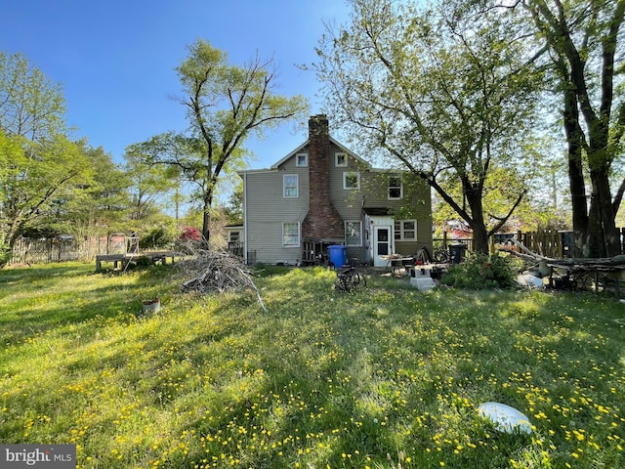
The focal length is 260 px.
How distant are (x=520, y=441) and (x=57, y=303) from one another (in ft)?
32.8

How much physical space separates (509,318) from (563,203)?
34.4ft

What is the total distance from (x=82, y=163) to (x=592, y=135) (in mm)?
23025

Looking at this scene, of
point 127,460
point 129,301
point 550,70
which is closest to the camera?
point 127,460

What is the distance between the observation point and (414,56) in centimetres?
1076

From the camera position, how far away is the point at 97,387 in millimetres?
3203

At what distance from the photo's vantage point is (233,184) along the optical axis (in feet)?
59.9

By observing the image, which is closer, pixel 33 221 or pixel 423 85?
pixel 423 85

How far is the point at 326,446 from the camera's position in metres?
2.24

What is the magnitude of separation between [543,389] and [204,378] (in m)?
4.10

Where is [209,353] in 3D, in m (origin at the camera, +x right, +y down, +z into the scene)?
(-1.64, 1.89, 4.11)

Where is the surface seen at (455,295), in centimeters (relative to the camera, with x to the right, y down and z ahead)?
(424, 181, 764)

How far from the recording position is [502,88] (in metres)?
9.36

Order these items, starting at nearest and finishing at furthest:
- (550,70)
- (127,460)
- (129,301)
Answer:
(127,460) → (129,301) → (550,70)

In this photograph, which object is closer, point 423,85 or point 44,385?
point 44,385

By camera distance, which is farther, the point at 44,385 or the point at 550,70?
the point at 550,70

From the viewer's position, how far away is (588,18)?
8039mm

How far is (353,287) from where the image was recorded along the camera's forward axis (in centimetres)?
841

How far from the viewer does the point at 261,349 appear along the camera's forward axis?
4234 mm

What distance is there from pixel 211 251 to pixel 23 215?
14.0 m

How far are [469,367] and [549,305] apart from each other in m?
4.71

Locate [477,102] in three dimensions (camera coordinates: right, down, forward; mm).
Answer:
(6063, -4876, 9492)

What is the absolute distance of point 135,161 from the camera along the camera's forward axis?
19109mm
